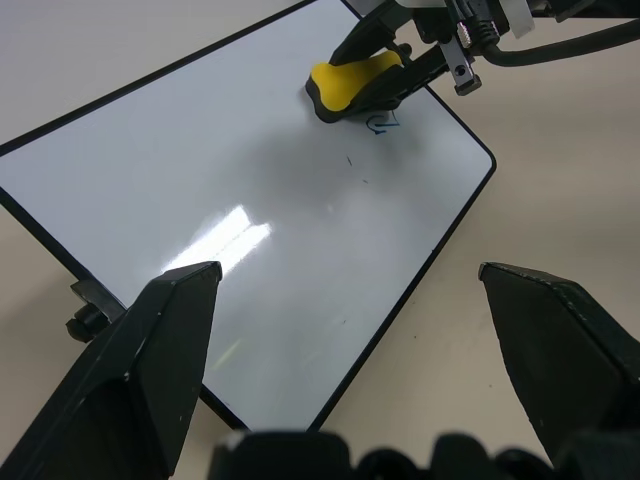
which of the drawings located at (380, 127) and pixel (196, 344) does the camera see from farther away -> The farther one is the drawings located at (380, 127).
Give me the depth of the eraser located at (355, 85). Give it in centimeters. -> It's 25.7 centimeters away.
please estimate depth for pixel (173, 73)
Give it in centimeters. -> It's roughly 22.6 centimeters from the lens.
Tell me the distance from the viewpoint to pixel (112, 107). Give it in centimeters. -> It's about 20.3 centimeters away.
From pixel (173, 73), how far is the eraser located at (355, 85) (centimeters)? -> Approximately 11.1 centimeters.
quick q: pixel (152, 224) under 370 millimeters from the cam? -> Yes.
